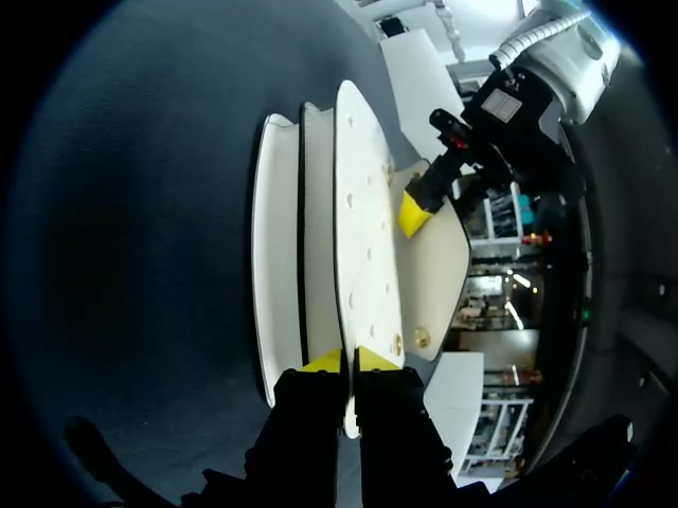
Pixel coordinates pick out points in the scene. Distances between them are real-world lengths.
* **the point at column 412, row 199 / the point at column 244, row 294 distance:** 0.154 m
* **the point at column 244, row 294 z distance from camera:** 0.119 m
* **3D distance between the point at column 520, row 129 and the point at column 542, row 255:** 2.863 m
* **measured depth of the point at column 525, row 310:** 2.597 m
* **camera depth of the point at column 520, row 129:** 0.111 m
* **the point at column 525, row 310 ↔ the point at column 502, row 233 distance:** 1.572 m
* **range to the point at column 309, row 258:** 0.110 m
